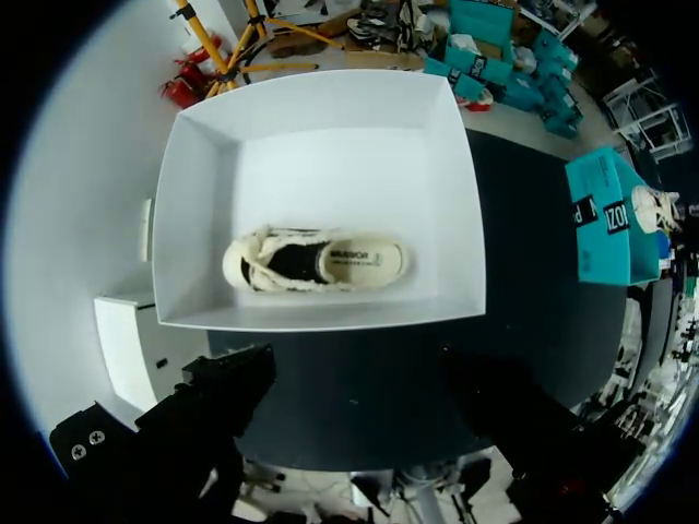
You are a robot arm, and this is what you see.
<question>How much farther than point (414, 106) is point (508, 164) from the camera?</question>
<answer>2.8 inches.</answer>
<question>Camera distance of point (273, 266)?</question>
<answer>11.0 inches.</answer>
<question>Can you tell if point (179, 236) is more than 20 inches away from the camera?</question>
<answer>No.</answer>
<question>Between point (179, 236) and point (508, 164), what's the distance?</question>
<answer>22.6 inches.</answer>
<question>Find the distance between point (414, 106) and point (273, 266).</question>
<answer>12.1 inches.</answer>
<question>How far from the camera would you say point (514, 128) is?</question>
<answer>42.3 inches.</answer>
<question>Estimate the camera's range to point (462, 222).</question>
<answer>9.5 inches.</answer>
